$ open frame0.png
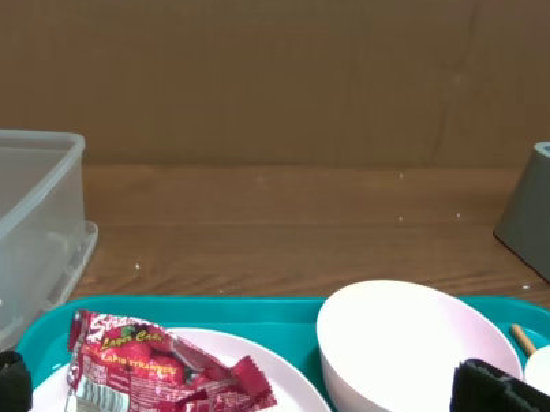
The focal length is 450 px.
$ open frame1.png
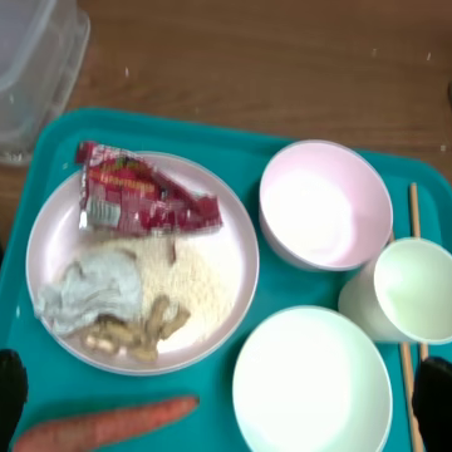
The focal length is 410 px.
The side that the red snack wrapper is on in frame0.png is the left.
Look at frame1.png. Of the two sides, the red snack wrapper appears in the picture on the left.
